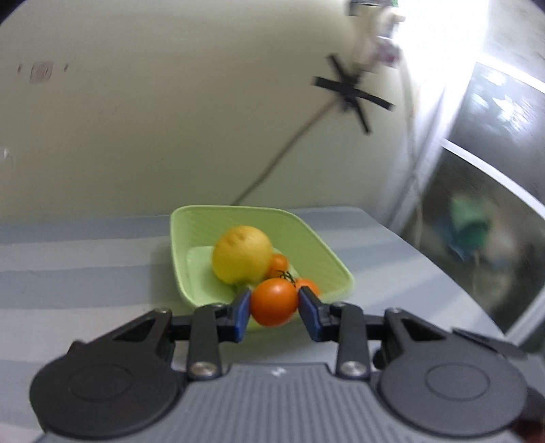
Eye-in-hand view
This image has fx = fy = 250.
what is distance between the spot at pixel 217,187 and the spot at pixel 405,348
(Unit: cm) A rough figure will do.
38 centimeters.
Depth estimate for the spot at pixel 217,187, please. (Unit: cm) A rough figure will do.
40 centimeters.
Give an estimate of the distance between the spot at pixel 257,280 and the spot at pixel 286,99. (Unit: cm) A rough figure will do.
29 centimeters.
If I'm looking through this camera, how far away is the spot at pixel 257,280 (cm)? A rough figure will do.
25 centimeters.
